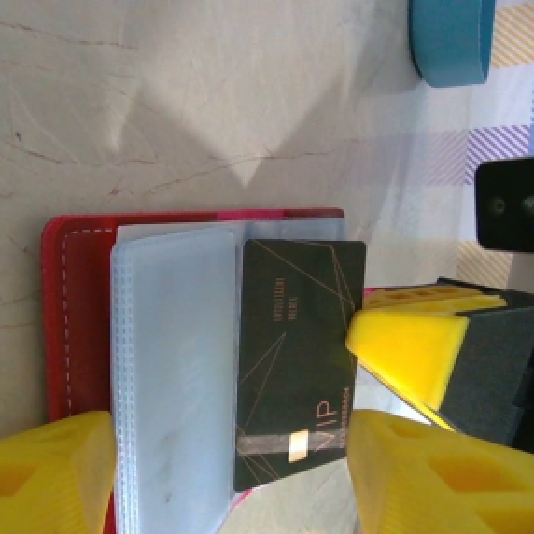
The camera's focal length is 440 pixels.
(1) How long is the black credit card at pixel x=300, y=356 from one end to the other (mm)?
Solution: ~84 mm
